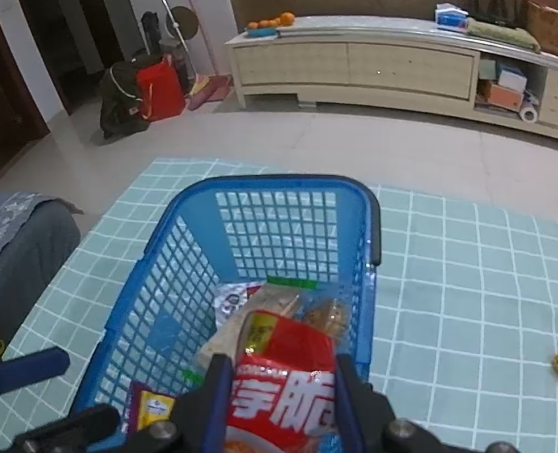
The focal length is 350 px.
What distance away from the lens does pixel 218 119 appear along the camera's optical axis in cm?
162.9

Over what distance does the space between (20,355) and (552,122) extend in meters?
1.823

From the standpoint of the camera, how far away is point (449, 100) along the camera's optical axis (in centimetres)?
127.2

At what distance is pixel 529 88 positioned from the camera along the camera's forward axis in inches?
44.71

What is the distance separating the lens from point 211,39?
5.562 feet

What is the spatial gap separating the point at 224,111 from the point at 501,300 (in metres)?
1.596

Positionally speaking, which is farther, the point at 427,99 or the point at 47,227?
the point at 427,99

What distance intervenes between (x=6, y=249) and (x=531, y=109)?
1803 millimetres

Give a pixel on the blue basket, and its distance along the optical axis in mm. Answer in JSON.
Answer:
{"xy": [143, 302], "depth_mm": 249}

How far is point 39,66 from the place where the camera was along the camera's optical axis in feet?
6.588

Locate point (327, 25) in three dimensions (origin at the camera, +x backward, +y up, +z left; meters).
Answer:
(-1.284, 0.859, -0.200)

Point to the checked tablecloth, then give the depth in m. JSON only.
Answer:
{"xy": [506, 286], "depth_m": 0.327}

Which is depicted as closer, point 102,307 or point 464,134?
point 102,307

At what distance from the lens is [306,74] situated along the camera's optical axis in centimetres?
142.8

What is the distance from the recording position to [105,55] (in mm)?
2695

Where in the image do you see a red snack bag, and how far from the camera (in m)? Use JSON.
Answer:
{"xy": [265, 433], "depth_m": 0.092}

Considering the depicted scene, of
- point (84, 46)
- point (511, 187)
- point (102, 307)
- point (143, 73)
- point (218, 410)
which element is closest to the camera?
point (218, 410)

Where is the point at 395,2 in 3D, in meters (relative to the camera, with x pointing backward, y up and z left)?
(-1.319, 1.072, -0.533)

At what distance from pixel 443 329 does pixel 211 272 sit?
241 millimetres

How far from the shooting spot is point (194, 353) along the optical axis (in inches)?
11.61
